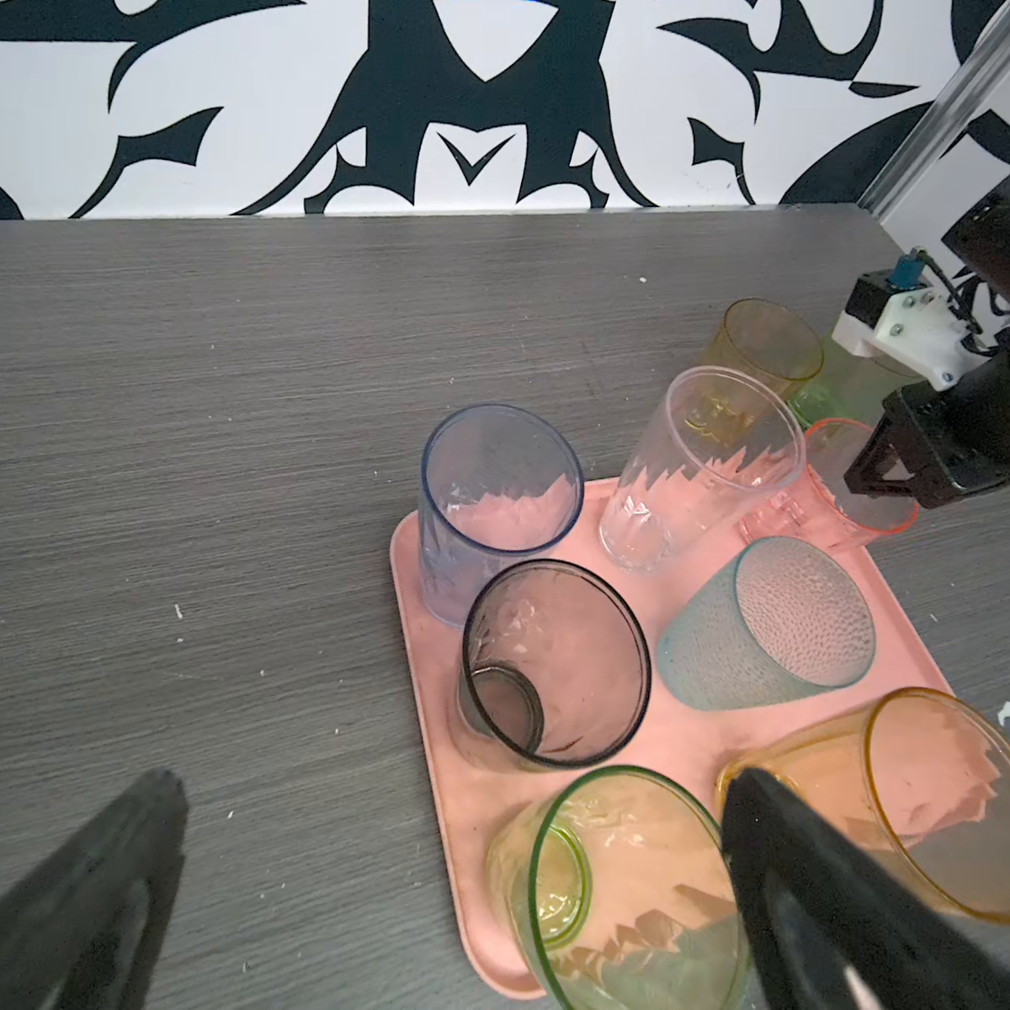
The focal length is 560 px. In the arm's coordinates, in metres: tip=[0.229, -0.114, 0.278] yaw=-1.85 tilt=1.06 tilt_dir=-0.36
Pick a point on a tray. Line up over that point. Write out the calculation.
Tray: at (684, 745)
Spot straight below the gripper: (376, 866)
Offset right in the picture: about 0.197 m
Offset up in the picture: about 0.062 m
Picture right, in the arm's axes = (cos(yaw), sin(yaw)) = (cos(-1.85), sin(-1.85)) = (-0.276, -0.961)
Picture up, in the arm's axes = (-sin(yaw), cos(yaw)) = (0.961, -0.276)
Move = offset right * picture right + offset up * picture up = 0.197 * (-0.276, -0.961) + 0.062 * (0.961, -0.276) = (0.005, -0.206) m
New position = tip + move = (0.229, -0.114) + (0.005, -0.206) = (0.234, -0.320) m
Length of the move = sqrt(0.005^2 + (-0.206)^2) = 0.206 m
Lined up before moving (within 0.02 m)? 0.206 >= 0.02, so no
